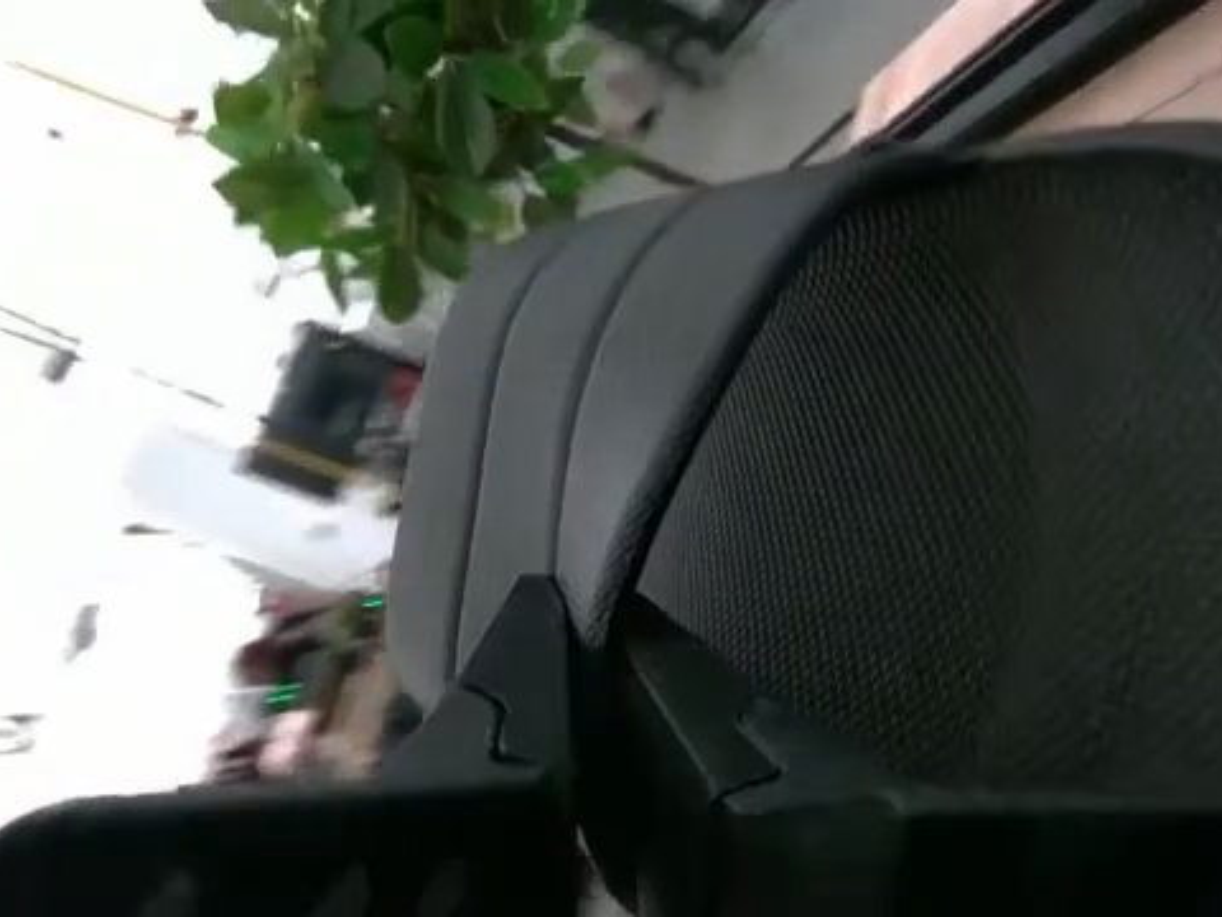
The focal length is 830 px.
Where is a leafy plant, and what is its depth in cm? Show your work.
Position in the image: (383, 136)
Opposite edges: (232, 160), (627, 160)
Apparent size = 627 − 232 = 395 px
True size ≈ 18.2 cm
Depth = focal length × true size ÷ apparent size = 830 × 18.2 ÷ 395 = 38.2 cm
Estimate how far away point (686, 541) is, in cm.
14.4
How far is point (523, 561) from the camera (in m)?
0.110
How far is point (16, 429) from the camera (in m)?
3.280
